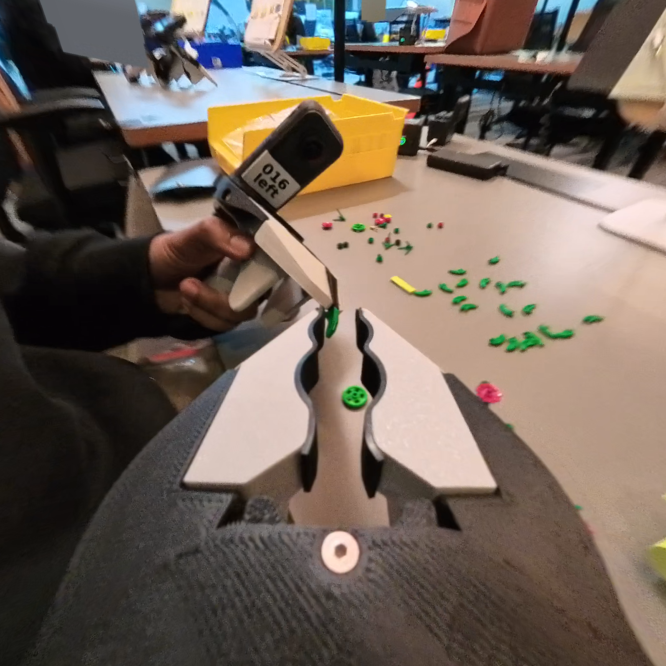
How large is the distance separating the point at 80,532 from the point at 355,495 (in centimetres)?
13.1

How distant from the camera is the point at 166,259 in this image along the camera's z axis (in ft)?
0.760

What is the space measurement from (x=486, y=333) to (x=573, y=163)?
334.0 centimetres

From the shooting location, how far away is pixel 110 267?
0.238 meters

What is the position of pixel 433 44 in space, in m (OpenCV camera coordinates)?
(0.677, -1.915, 2.083)

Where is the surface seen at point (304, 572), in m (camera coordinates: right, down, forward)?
(-0.004, 0.037, 0.047)

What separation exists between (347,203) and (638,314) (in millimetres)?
391

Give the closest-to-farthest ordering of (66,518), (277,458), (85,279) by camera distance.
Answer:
1. (277,458)
2. (66,518)
3. (85,279)

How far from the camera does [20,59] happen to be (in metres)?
1.707

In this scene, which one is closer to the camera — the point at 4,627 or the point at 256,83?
the point at 4,627

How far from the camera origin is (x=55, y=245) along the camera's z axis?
0.244 metres

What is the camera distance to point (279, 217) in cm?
23.6

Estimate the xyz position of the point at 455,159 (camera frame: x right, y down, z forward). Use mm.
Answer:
(237, -330, 591)

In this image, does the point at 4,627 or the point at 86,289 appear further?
the point at 86,289

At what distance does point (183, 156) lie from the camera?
29.24 inches

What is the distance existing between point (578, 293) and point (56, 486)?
0.433 m

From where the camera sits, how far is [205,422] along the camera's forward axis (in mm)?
78

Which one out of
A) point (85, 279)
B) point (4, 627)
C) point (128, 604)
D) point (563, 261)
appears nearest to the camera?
point (128, 604)

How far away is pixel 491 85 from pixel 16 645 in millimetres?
2448

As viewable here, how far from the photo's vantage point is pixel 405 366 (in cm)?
9.5

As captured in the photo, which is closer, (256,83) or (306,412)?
(306,412)

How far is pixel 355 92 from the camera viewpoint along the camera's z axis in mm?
968

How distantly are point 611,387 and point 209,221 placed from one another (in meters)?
0.316
